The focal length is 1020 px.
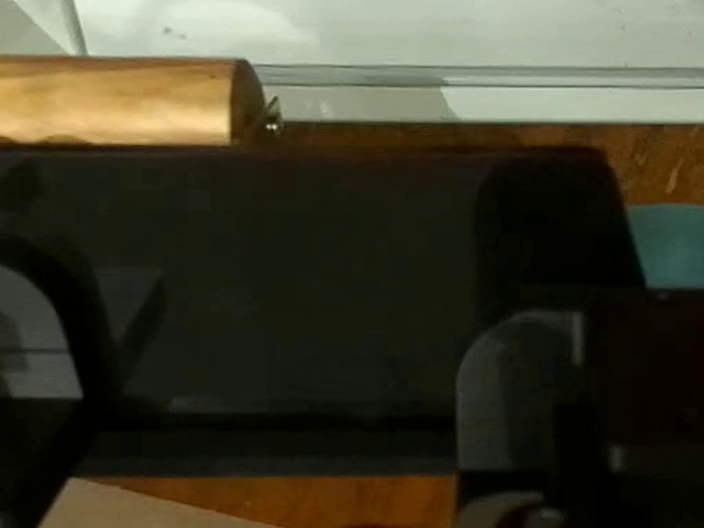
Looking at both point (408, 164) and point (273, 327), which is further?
point (273, 327)

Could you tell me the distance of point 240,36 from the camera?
1.415ft

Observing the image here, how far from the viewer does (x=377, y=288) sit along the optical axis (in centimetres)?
21.4

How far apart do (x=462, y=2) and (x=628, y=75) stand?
7.3 centimetres

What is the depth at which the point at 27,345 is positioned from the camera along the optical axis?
0.221 meters

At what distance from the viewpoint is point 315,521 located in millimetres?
624

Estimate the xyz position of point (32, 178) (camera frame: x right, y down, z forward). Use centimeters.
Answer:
(-5.9, -1.5, 21.3)

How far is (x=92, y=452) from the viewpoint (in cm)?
23.3

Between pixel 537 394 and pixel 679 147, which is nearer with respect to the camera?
pixel 537 394

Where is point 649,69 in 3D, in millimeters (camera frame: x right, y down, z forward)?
(121, -80, 411)

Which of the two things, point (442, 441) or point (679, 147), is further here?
point (679, 147)

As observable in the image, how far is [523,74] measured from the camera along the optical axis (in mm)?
421

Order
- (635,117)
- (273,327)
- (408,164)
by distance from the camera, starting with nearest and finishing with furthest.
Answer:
(408,164)
(273,327)
(635,117)

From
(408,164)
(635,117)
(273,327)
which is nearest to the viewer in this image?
(408,164)

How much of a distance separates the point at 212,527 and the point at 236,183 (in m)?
1.552

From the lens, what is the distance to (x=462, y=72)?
425 mm

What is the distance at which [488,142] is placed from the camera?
0.449 metres

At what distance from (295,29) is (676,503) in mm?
322

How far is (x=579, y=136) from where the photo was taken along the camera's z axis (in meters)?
0.437

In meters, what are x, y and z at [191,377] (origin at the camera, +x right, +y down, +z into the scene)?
(-0.033, 0.025, 0.230)

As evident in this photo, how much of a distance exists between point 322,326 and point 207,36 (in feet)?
0.795

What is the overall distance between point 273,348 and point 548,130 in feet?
0.816

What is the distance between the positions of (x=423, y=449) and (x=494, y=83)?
0.234 meters
